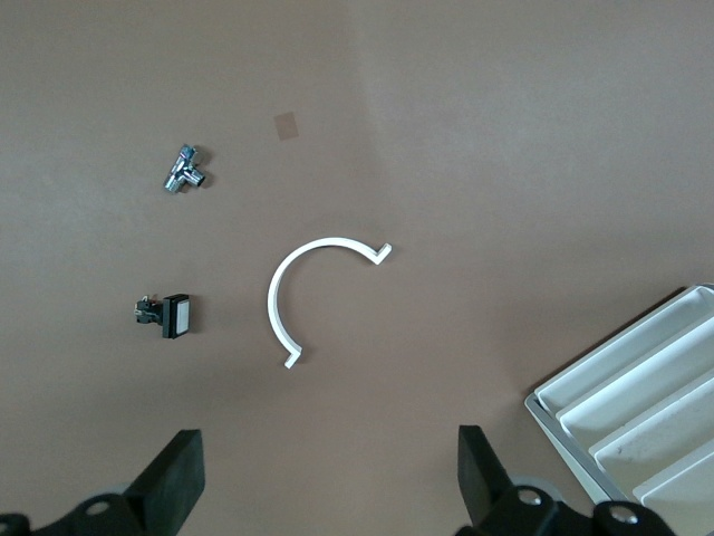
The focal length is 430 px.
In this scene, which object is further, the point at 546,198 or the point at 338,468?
the point at 338,468

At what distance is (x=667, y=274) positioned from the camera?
0.56 m

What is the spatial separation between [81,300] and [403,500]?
1.637 ft

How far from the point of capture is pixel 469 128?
52.6cm

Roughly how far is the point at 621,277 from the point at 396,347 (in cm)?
30.6

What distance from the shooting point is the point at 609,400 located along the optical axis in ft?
1.61

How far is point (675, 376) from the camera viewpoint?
485 mm

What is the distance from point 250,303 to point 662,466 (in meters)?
0.47

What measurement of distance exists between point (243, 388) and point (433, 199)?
344 millimetres

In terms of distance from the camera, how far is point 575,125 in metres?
0.53

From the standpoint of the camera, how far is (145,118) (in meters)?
0.51

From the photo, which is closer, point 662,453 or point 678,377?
point 662,453

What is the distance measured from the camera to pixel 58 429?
565 mm

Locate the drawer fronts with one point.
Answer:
(640, 408)

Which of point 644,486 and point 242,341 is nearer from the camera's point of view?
point 644,486

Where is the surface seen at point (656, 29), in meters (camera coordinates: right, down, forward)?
(0.355, -0.292, 0.516)

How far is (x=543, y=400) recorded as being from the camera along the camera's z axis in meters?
0.56

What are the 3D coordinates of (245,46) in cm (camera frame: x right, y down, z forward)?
(-13.5, -26.7, 50.6)
